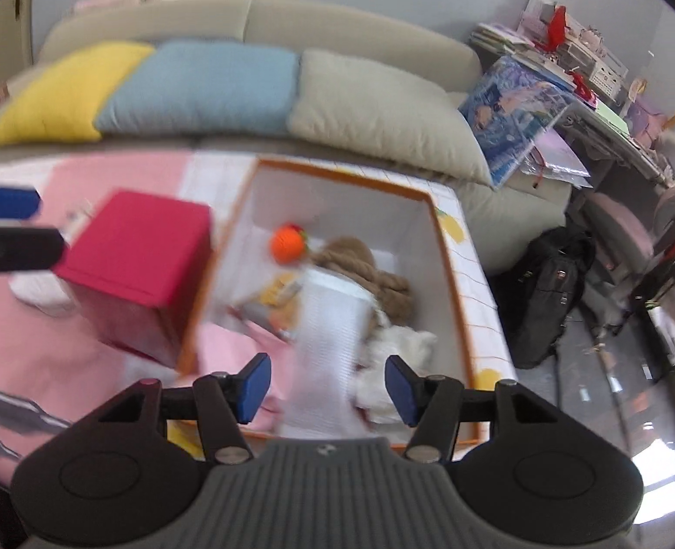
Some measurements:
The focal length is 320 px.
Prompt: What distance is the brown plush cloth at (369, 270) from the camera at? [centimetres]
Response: 35.7 cm

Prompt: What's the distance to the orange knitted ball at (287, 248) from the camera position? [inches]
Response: 15.1 in

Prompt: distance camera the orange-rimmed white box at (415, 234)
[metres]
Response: 0.400 m

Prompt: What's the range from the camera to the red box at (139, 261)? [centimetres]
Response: 22.3 cm

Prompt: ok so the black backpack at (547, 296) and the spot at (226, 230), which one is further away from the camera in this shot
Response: the black backpack at (547, 296)

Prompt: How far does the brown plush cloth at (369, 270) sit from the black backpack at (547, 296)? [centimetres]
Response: 64.6 cm

